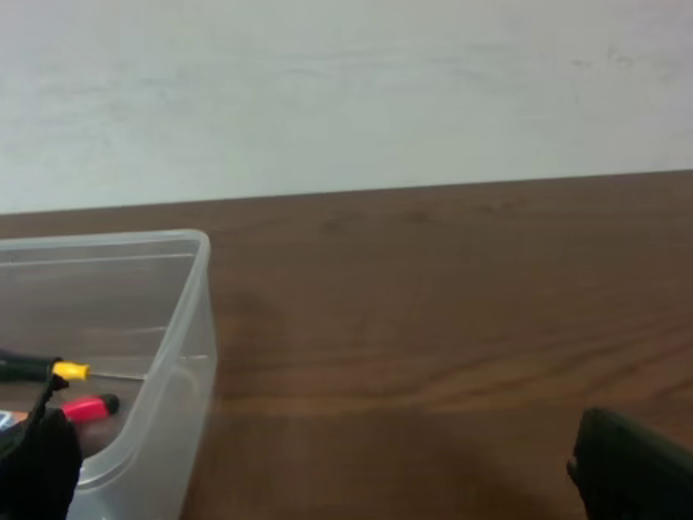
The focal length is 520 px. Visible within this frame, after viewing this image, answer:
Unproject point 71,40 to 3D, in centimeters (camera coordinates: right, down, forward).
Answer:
(-28.6, -22.8, 52.2)

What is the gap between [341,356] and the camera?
0.372 metres

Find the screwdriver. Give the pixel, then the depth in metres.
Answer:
[5,362], 0.346 metres

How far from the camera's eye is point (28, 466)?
7.9cm

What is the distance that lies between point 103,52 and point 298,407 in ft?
1.421

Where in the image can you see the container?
[175,408]

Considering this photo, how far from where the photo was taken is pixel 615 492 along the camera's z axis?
84 mm

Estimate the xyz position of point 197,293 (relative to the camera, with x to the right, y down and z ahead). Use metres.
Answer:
(-0.081, 0.018, 0.278)

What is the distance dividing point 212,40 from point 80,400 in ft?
1.249

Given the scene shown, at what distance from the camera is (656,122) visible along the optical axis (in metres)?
0.603

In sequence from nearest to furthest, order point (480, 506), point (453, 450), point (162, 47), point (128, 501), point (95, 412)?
point (128, 501)
point (480, 506)
point (453, 450)
point (95, 412)
point (162, 47)

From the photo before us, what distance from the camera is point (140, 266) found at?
0.333 meters

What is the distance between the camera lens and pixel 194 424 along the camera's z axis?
0.992 ft

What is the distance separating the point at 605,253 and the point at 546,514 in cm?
28.5

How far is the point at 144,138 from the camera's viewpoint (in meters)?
0.579

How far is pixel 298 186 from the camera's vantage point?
0.620m

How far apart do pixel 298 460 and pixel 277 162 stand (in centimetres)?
38.6

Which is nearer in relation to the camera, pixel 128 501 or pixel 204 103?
pixel 128 501

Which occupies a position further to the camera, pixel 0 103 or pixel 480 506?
pixel 0 103
